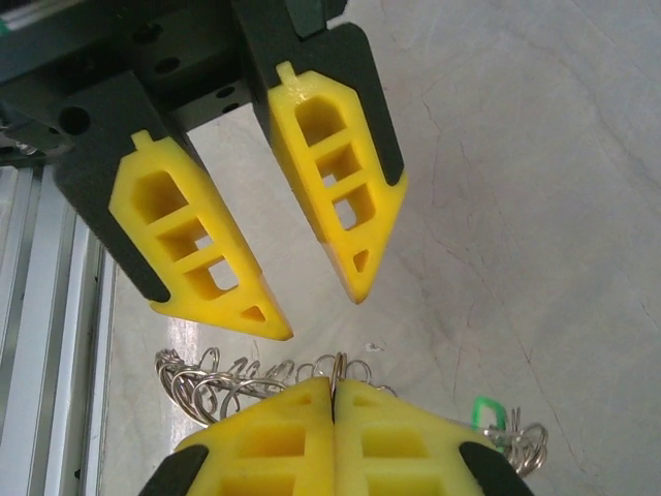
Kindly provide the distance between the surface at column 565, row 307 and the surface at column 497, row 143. Around 12.2 cm.
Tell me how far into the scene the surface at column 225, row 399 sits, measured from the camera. Around 23.6 cm.
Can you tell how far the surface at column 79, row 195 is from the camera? Around 8.7 cm.
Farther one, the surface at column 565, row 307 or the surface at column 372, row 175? The surface at column 565, row 307.
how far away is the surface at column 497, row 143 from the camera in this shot Around 29.0 cm.
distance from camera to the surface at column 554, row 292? Around 25.1 cm.
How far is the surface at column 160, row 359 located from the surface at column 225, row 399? Around 4.7 cm.
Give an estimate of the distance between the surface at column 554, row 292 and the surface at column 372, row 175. Around 20.4 cm.
